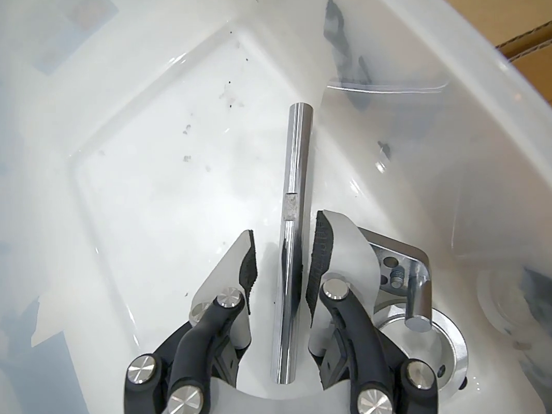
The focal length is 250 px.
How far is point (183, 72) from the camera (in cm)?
17.0
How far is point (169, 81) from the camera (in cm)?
17.3
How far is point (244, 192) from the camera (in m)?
0.152
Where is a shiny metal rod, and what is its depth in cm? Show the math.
Pixel: (293, 190)
Edge pixels: (282, 383), (301, 102)
Apparent size = √((301 − 282)² + (383 − 102)²) = 282 px
Actual size ≈ 15.2 cm
Distance from the camera = focal length × actual size ÷ apparent size = 250 × 15.2 ÷ 282 = 13.5 cm
